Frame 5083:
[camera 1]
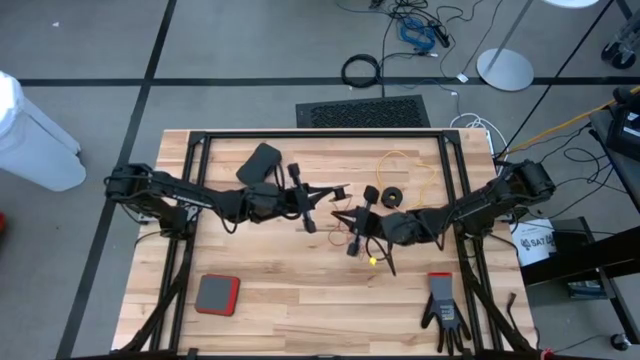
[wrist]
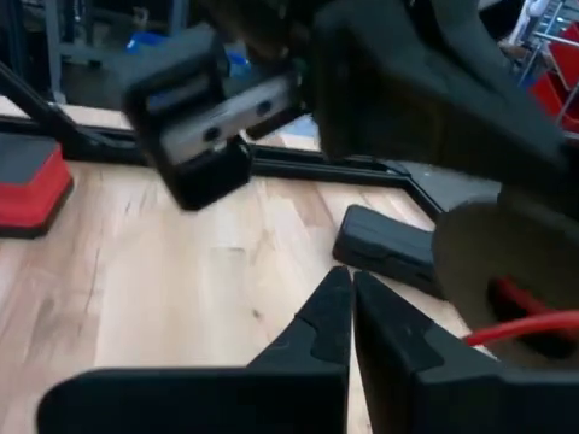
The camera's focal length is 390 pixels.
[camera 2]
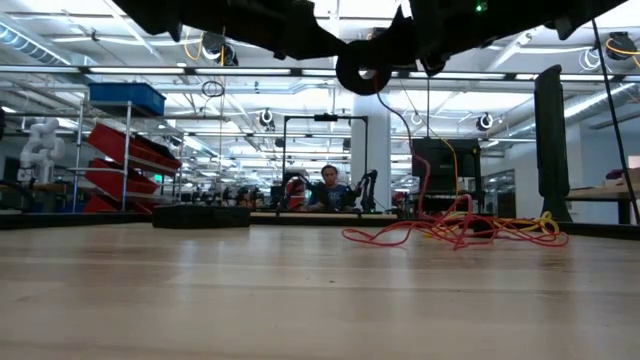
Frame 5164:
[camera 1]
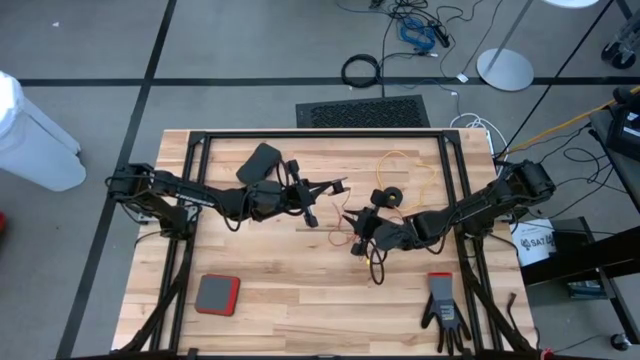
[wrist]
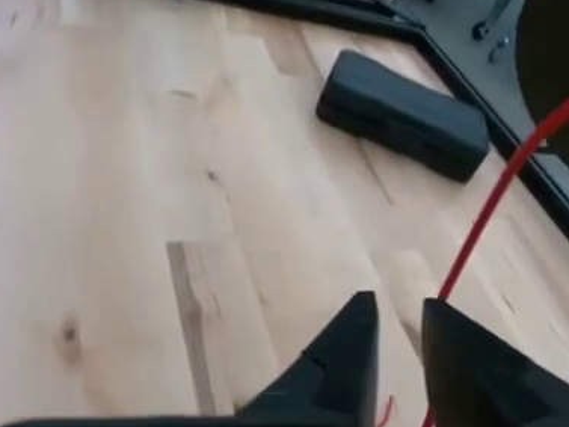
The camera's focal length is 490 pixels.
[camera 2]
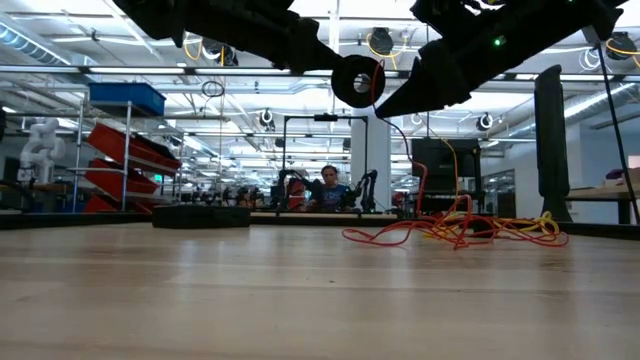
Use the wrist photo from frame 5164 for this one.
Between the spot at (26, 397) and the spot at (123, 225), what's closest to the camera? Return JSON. {"value": "spot at (26, 397)"}
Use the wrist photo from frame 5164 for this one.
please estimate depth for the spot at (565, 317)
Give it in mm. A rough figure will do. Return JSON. {"value_mm": 348}
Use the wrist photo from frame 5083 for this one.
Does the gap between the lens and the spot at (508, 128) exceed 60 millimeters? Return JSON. {"value": true}
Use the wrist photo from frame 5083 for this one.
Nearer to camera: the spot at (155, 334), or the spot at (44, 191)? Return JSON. {"value": "spot at (155, 334)"}
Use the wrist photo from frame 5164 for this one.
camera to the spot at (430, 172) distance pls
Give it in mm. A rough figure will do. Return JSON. {"value_mm": 433}
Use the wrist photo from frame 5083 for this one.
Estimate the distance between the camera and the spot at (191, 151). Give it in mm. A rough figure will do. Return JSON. {"value_mm": 130}
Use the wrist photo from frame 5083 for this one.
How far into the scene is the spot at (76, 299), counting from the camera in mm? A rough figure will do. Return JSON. {"value_mm": 334}
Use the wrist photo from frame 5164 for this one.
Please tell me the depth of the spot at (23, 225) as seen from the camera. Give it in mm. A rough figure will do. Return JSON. {"value_mm": 277}
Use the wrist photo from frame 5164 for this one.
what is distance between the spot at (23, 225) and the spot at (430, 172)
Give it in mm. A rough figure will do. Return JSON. {"value_mm": 314}
